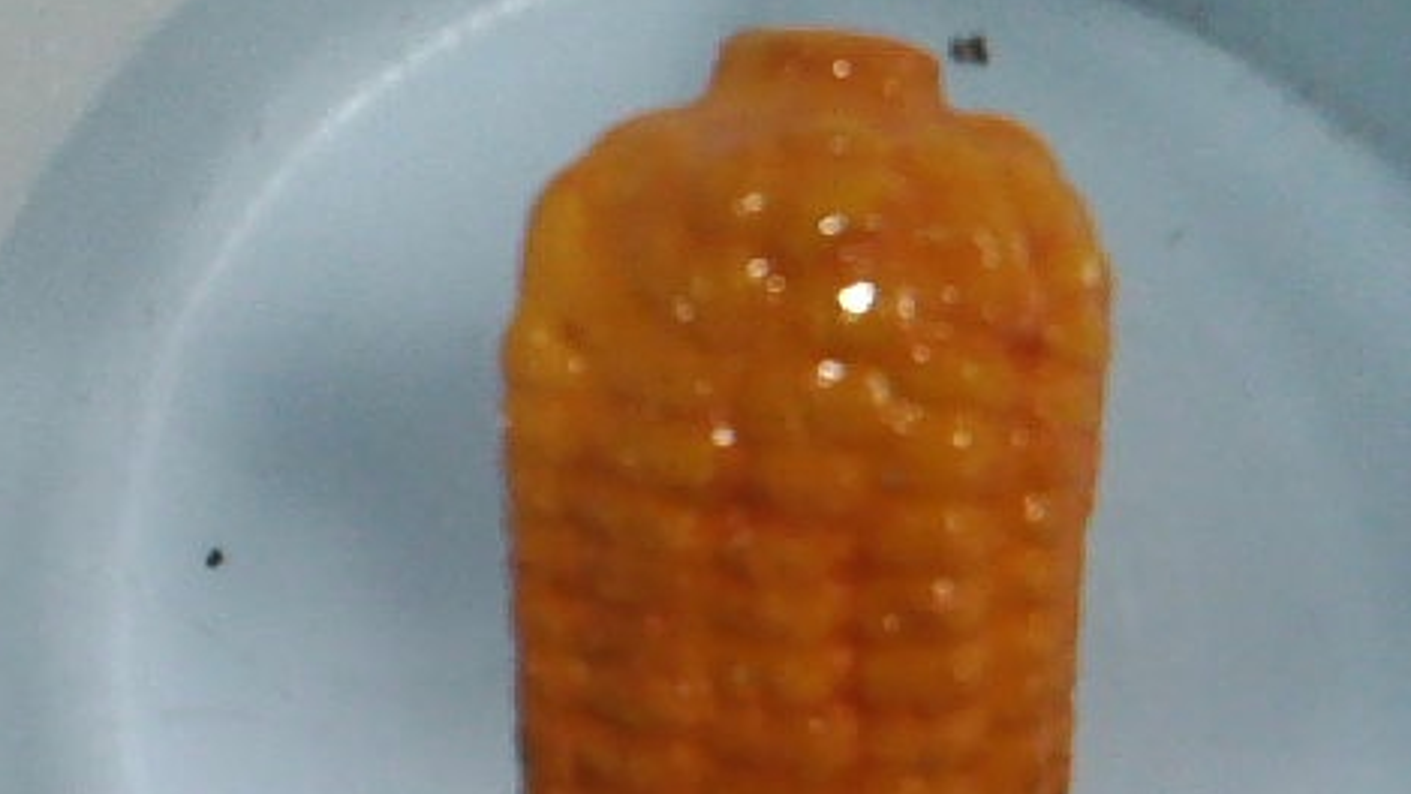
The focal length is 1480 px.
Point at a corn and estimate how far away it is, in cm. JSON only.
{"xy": [807, 332], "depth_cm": 9.1}
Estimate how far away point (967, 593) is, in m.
0.095
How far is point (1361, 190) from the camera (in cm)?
15.4
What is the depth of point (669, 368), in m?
0.092
